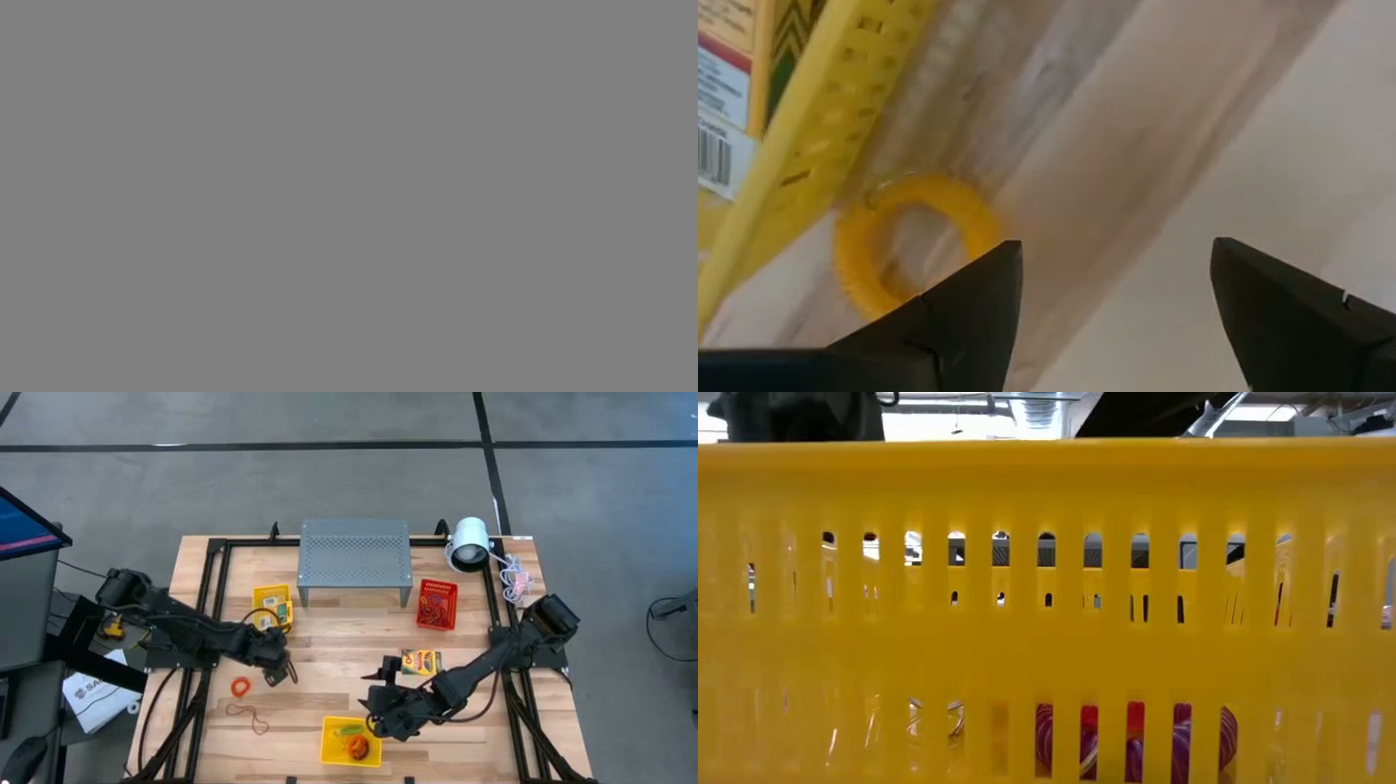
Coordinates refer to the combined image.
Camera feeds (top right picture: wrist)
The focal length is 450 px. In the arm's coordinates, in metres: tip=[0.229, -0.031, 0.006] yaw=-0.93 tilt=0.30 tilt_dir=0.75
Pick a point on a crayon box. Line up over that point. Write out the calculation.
Crayon box: pixel (702, 55)
Where the gripper would land: (1120, 243)
Error right in the picture ≈ -0.089 m
Error up in the picture ≈ 0.046 m
Picture right, in the arm's axes = (cos(yaw), sin(yaw)) = (cos(-0.93), sin(-0.93)) = (0.598, -0.802)
Picture up, in the arm's axes = (-sin(yaw), cos(yaw)) = (0.802, 0.598)
Move = error right × picture right + error up × picture up = -0.089 × (0.598, -0.802) + 0.046 × (0.802, 0.598) = (-0.016, 0.099) m
Goal = tip + move = (0.229, -0.031) + (-0.016, 0.099) = (0.213, 0.068) m
Distance to move = √((-0.016)² + 0.099²) = 0.100 m
Lined up before moving (within 0.02 m)? 0.100 ≥ 0.02, so no
